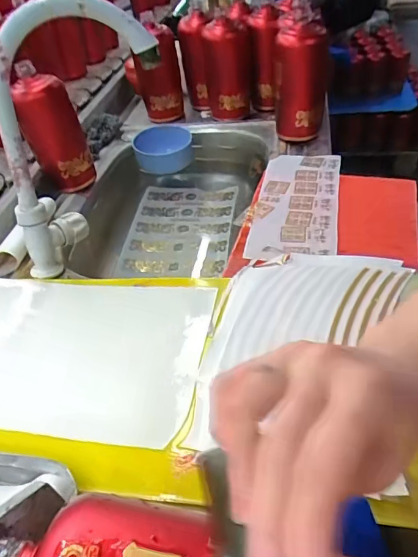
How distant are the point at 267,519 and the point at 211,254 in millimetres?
521

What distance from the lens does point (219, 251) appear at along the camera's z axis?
683 millimetres

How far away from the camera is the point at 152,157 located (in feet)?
2.562

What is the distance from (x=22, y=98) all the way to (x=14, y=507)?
57.0 cm

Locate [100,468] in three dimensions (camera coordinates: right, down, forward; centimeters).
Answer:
(-9.0, 15.7, 35.4)

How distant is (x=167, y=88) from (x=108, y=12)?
1.355 ft

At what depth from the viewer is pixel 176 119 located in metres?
0.888

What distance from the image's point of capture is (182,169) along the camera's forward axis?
80.6 centimetres

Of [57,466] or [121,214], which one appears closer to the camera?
[57,466]

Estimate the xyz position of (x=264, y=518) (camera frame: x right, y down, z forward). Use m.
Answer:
(0.022, 0.095, 0.170)

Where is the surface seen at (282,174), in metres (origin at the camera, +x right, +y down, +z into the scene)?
(0.113, -0.161, 0.662)

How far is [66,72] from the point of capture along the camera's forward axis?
107.9 centimetres

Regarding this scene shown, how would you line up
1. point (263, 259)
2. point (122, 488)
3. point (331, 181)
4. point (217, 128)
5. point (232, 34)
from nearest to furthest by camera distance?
point (122, 488) < point (263, 259) < point (331, 181) < point (232, 34) < point (217, 128)

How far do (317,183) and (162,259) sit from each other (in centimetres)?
26.8

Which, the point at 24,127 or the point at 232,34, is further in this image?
the point at 232,34

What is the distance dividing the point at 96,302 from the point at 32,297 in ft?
0.278

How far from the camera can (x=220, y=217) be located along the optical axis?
2.453 feet

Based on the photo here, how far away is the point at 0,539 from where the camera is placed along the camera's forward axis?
0.732 ft

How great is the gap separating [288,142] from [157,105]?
29.0 centimetres

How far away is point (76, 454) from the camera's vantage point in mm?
363

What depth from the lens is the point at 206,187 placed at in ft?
2.695

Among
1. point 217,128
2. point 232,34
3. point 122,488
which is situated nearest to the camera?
point 122,488
